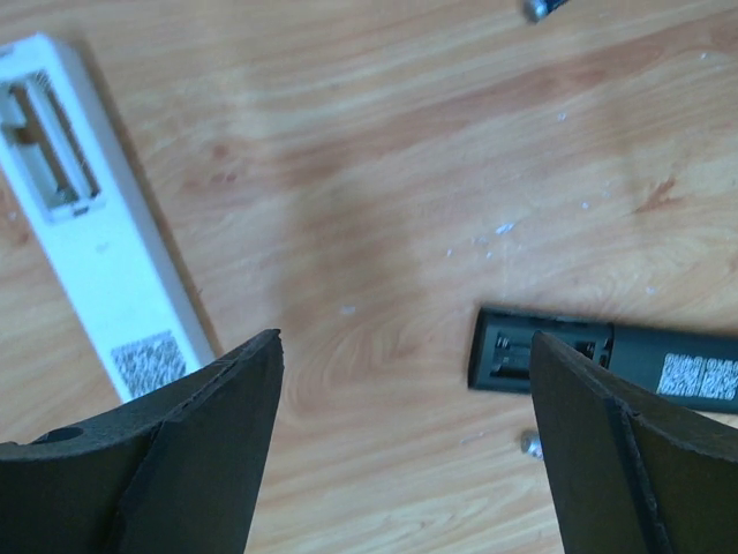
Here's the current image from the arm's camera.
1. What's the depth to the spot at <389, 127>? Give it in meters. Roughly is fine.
0.21m
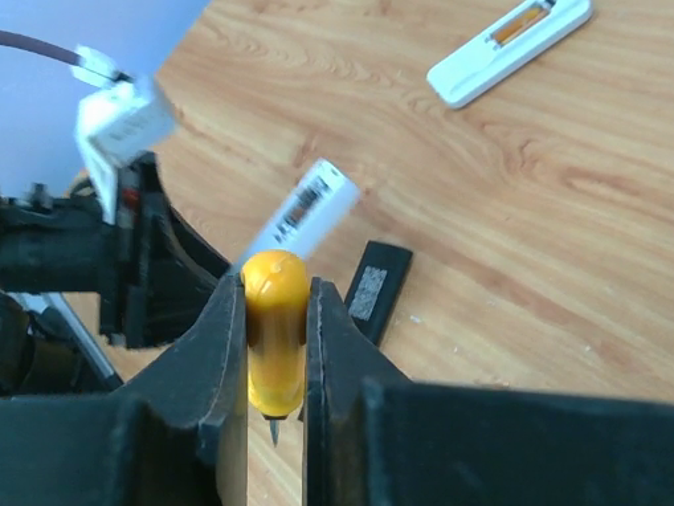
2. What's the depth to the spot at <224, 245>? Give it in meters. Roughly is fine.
0.55m
